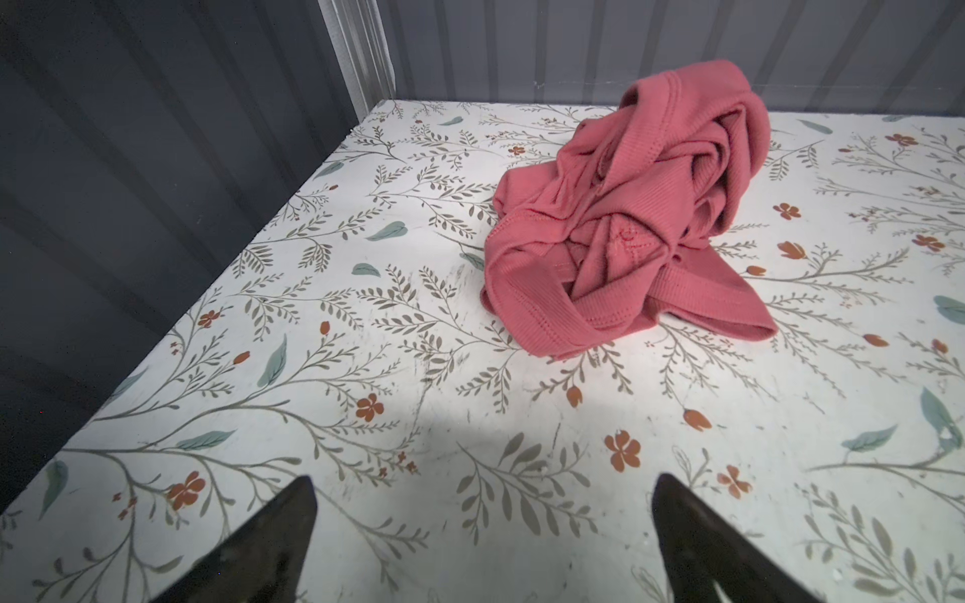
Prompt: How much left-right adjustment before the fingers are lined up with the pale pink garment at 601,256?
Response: 6.8 cm to the right

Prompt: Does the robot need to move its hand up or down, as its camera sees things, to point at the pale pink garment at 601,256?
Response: Up

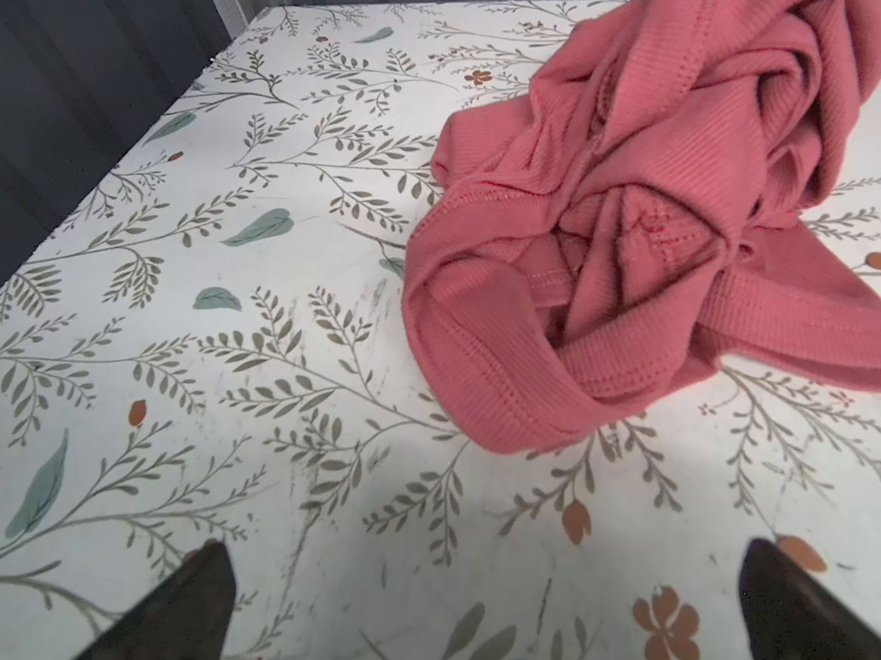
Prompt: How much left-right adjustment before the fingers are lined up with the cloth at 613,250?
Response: 4.2 cm to the right

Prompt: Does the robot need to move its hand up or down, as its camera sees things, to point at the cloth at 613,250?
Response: Up

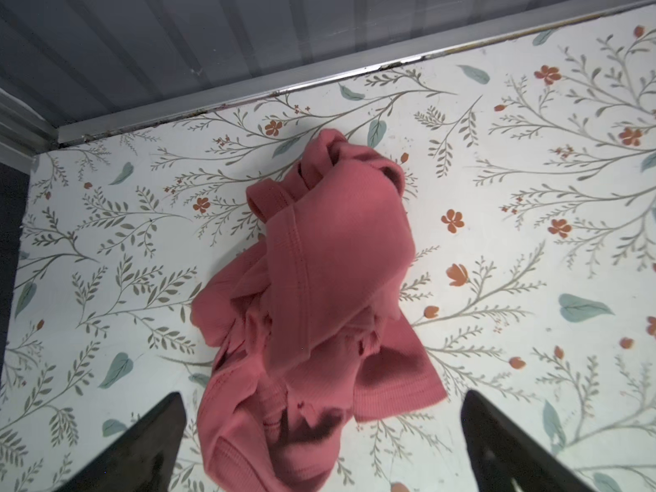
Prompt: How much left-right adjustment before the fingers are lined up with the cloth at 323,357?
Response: 0.2 cm to the right

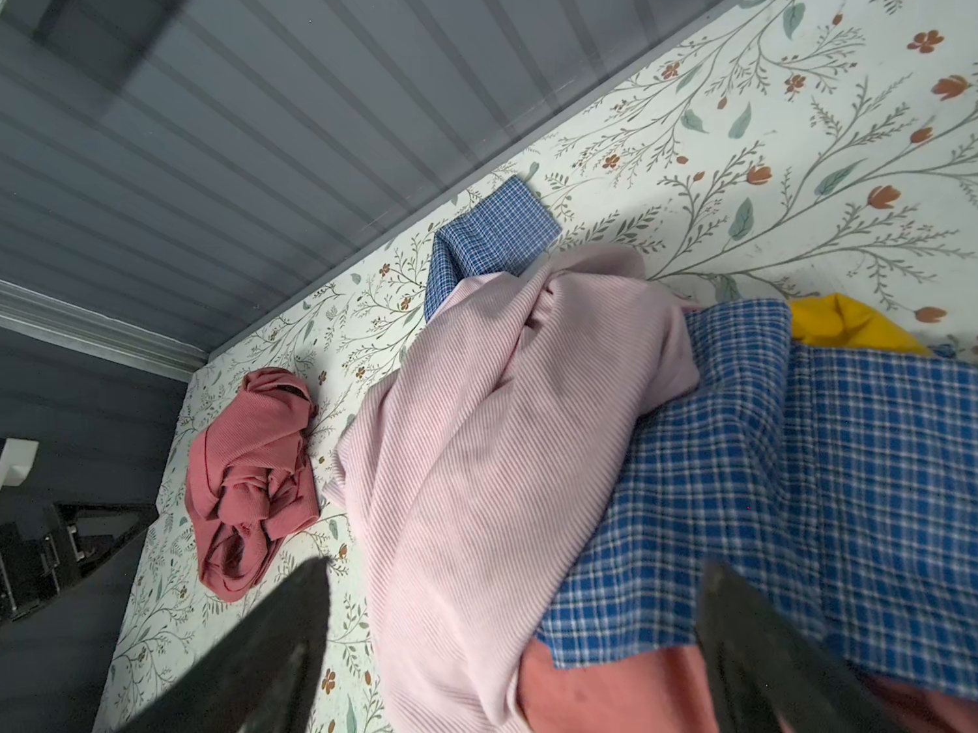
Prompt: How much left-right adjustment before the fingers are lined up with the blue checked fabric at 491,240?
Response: 1.8 cm to the left

